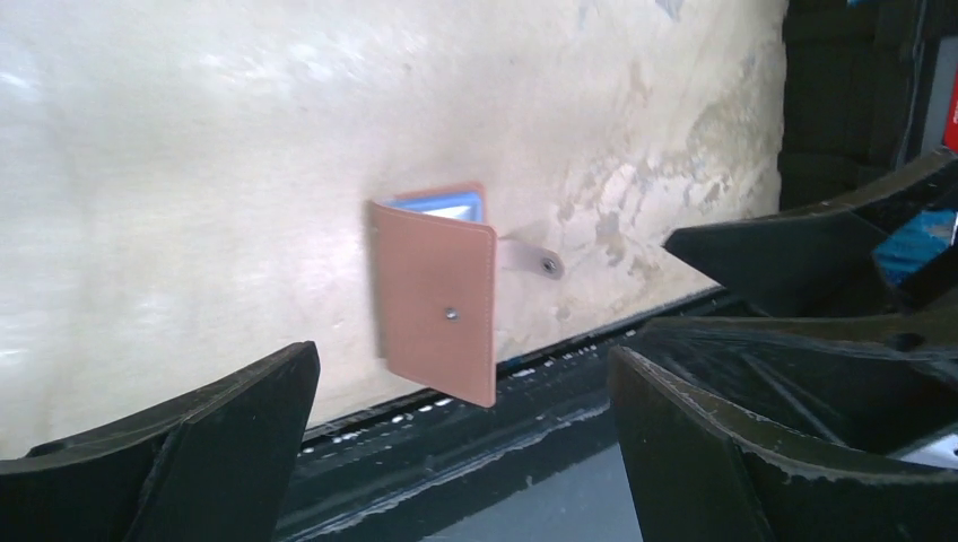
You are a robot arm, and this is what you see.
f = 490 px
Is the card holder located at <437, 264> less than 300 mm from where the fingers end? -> Yes
